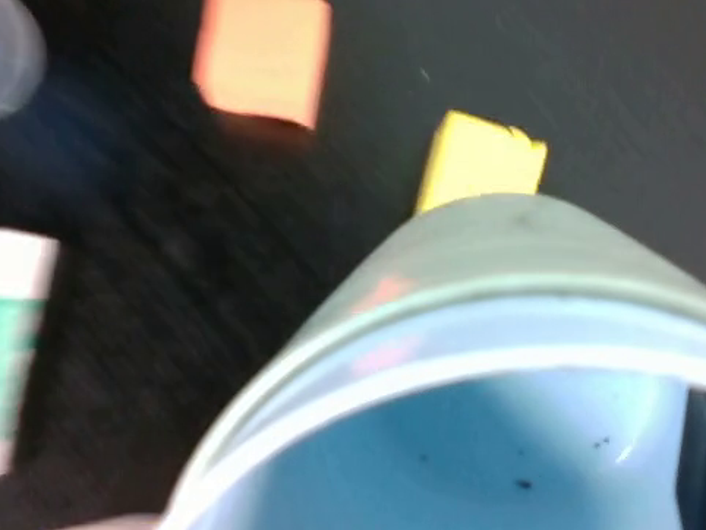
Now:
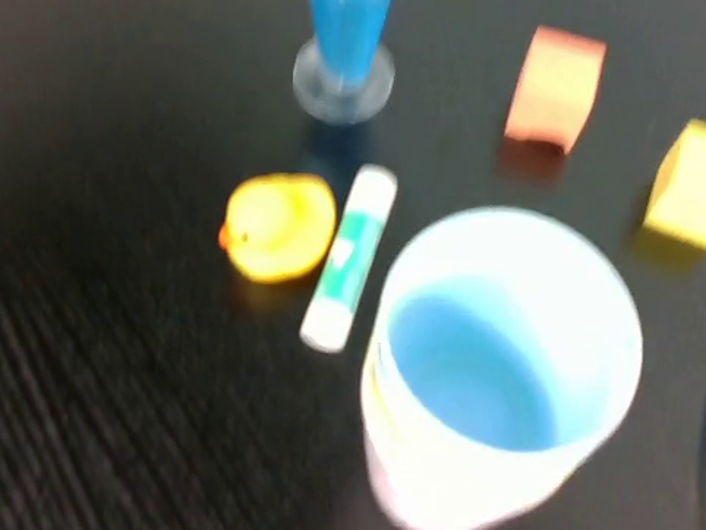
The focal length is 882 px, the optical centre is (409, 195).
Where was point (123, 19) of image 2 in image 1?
out of view
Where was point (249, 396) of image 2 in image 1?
out of view
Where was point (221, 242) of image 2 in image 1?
out of view
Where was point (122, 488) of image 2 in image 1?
out of view
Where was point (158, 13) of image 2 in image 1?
out of view
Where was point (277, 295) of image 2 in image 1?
out of view
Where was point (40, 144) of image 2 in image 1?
out of view
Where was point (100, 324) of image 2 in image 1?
out of view
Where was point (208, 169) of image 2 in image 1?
out of view
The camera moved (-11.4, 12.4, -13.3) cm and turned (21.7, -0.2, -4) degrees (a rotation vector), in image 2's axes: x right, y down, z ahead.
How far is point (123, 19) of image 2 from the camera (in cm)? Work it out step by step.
Same point in image 1: out of view, so can't triangulate
Depth ≈ 47.1 cm
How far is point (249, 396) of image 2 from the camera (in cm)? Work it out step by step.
Same point in image 1: out of view, so can't triangulate
Depth ≈ 37.5 cm
